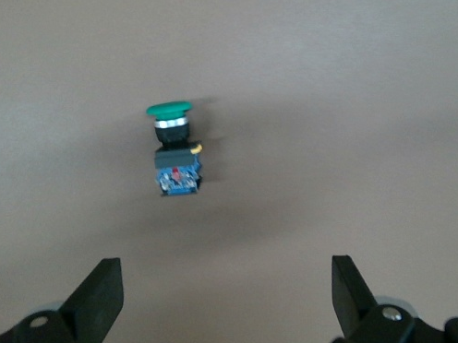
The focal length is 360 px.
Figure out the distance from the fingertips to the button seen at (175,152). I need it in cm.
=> Approx. 16.4cm
